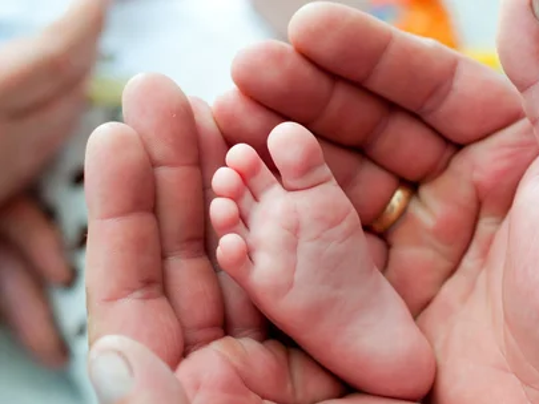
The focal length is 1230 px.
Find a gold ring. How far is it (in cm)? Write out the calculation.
Position in the image: (393, 210)
Opposite edges: (377, 233), (409, 186)
Size in pixels = sqrt((409 - 377)^2 + (233 - 186)^2) = 57 px
True size ≈ 1.5 cm
Depth = focal length * true size / size in pixels = 1230 * 1.5 / 57 = 32.4 cm
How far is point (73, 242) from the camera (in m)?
0.368
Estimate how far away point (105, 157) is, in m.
0.276
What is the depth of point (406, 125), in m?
0.322
